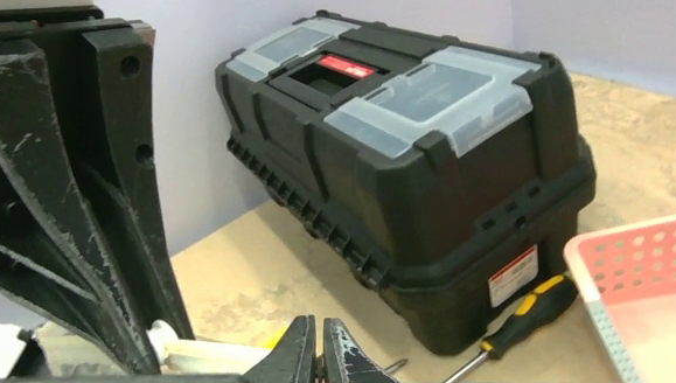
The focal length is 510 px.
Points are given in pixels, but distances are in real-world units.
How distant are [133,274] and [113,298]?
1.4 cm

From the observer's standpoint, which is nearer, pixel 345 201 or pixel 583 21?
pixel 345 201

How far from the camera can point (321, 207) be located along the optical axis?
1.551ft

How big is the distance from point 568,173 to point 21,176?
375mm

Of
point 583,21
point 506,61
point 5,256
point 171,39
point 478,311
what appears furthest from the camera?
point 583,21

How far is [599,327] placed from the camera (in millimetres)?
334

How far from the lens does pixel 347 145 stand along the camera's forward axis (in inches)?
14.93

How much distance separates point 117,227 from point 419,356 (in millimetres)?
342

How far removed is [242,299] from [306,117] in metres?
0.26

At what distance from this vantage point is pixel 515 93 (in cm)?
35.9

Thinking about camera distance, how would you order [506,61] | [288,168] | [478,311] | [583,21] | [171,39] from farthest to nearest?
[583,21] → [171,39] → [288,168] → [478,311] → [506,61]

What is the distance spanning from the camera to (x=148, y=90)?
0.18 metres

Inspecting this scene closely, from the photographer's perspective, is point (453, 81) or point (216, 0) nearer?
point (453, 81)

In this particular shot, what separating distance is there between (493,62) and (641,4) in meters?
0.39

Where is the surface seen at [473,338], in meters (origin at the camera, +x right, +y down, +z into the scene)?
(0.118, 0.128, 0.443)

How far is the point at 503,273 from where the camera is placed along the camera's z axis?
0.43 meters

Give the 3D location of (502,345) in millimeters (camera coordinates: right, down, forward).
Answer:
(138, 129, 424)

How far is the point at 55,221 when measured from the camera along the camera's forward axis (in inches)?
6.29

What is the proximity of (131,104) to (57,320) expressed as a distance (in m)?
0.09

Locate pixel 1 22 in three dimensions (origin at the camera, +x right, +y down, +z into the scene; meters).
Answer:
(-0.103, -0.052, 0.153)

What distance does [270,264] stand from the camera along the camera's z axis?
0.62m

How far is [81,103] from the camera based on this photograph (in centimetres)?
17.3
